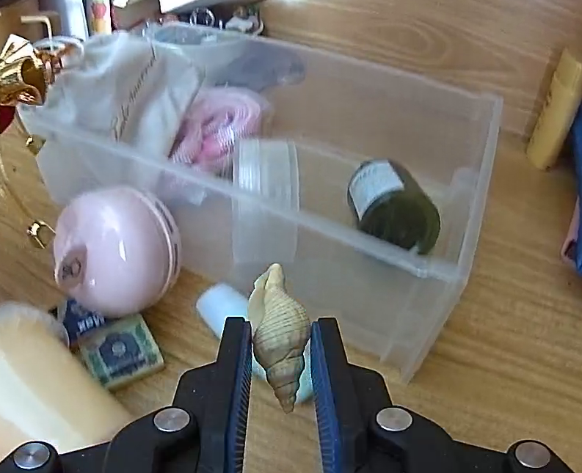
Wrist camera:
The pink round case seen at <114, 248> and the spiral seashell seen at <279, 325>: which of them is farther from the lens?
The pink round case.

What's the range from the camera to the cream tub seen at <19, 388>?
I'd say 5.0 inches.

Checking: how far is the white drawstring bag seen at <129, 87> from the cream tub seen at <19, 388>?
Around 6.9 inches, point to point.

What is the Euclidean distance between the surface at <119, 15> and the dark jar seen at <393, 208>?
About 11.8 inches apart.

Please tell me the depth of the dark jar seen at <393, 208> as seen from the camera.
Roughly 8.4 inches.

